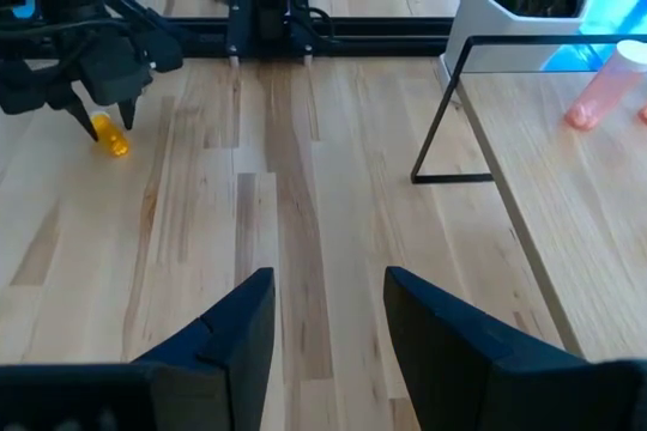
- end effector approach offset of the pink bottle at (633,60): 0.178 m.
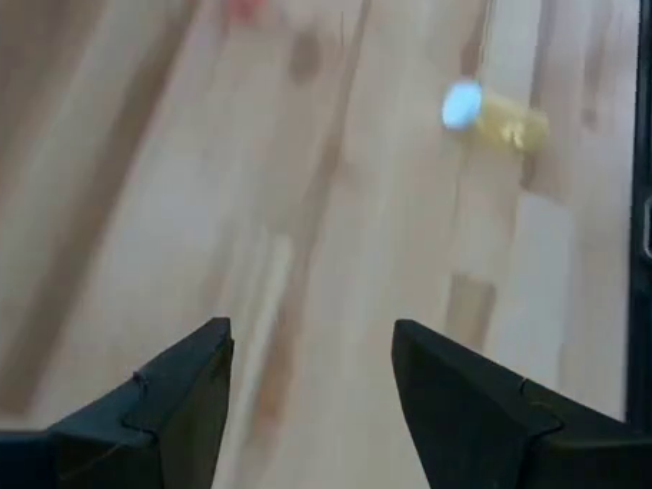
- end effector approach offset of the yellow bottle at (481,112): 0.213 m.
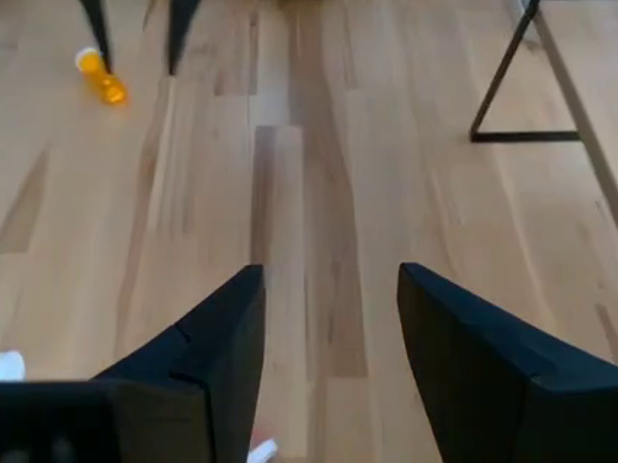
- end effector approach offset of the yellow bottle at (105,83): 0.375 m.
